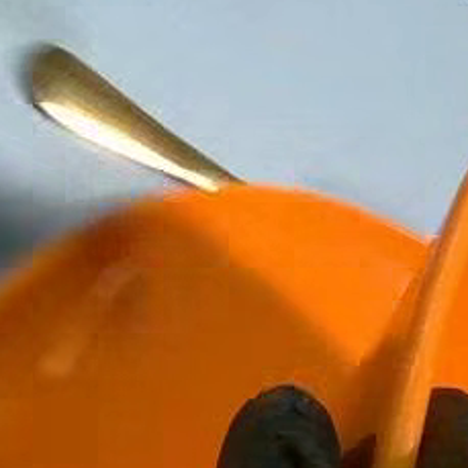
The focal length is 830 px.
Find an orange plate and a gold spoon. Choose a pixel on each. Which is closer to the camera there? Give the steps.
Orange plate: at (105, 330), depth ≈ 18.9 cm
Gold spoon: at (70, 90), depth ≈ 21.1 cm
Comparison: 18.9 < 21.1
Closer: orange plate
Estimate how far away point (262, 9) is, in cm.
28.1
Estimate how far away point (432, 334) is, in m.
0.08
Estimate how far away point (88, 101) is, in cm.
21.3
